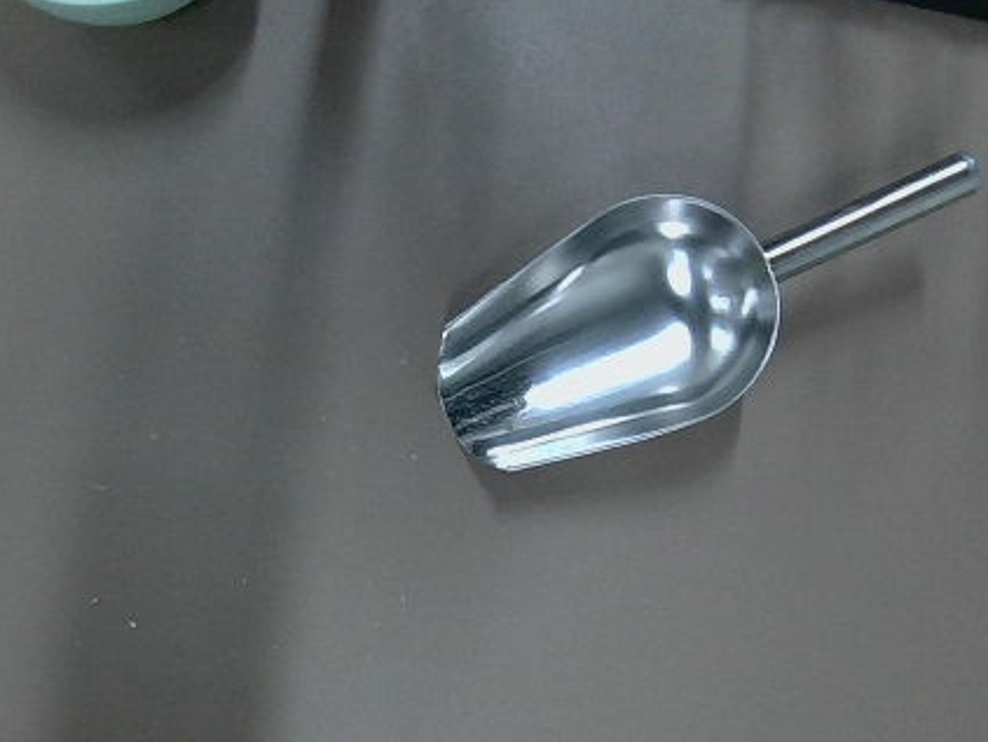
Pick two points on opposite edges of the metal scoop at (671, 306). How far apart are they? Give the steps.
Actual span: about 24.3 cm
Edges: (447, 418), (971, 157)
Span in the image = sqrt((971 - 447)^2 + (418 - 157)^2) = 585 px
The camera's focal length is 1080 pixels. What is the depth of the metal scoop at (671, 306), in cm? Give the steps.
Depth = focal length * actual span / span in the image = 1080 * 24.3 / 585 = 44.9 cm
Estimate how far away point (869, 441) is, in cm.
49.8
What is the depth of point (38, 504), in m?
0.476
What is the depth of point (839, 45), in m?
0.506
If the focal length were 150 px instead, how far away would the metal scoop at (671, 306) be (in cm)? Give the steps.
Depth = focal length * actual span / span in the image = 150 * 24.3 / 585 = 6.2 cm
